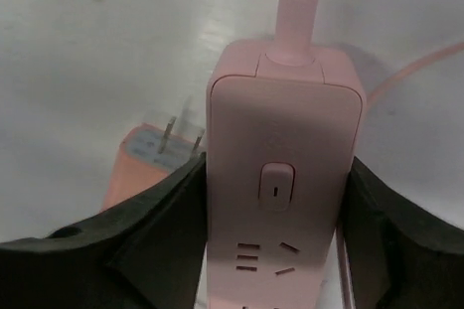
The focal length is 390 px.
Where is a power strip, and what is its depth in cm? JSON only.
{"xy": [283, 122], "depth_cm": 10.9}
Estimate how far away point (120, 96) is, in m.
0.161
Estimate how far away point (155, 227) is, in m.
0.085
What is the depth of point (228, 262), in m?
0.138
